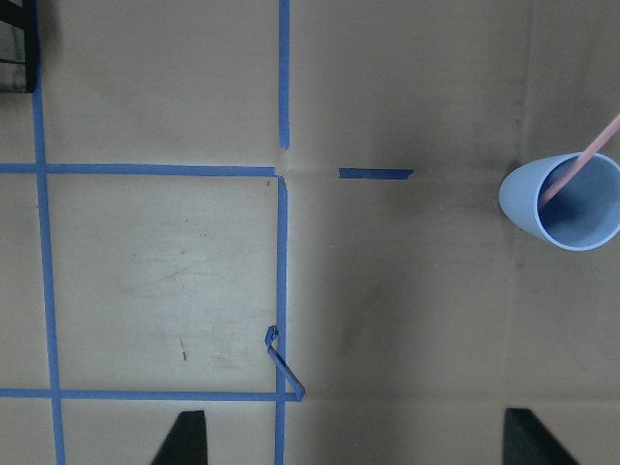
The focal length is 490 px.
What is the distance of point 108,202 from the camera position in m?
0.492

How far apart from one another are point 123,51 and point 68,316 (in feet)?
0.897

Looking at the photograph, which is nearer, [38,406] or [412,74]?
[412,74]

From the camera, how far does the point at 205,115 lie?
0.478 meters

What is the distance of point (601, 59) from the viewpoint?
46.3cm

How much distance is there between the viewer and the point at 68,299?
50.8 cm

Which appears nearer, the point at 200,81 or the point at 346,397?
the point at 200,81

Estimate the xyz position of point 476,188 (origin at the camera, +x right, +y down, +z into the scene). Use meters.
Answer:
(0.167, -0.044, 0.484)

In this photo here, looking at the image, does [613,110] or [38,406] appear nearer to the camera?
[613,110]

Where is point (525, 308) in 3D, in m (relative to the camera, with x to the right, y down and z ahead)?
(0.224, 0.079, 0.501)

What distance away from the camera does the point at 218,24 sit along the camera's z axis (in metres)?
0.465

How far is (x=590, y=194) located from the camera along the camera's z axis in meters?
0.418

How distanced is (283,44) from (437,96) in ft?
0.515

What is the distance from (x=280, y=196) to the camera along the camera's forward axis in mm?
489

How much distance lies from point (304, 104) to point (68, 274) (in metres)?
0.297

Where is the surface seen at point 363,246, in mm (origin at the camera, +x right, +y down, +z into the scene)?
(55, 14, 495)

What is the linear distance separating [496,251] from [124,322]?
0.393m

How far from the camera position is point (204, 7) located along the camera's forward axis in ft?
1.520

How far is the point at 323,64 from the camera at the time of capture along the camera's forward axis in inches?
18.47

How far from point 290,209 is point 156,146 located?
0.475 feet

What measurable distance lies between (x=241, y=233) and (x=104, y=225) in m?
0.139
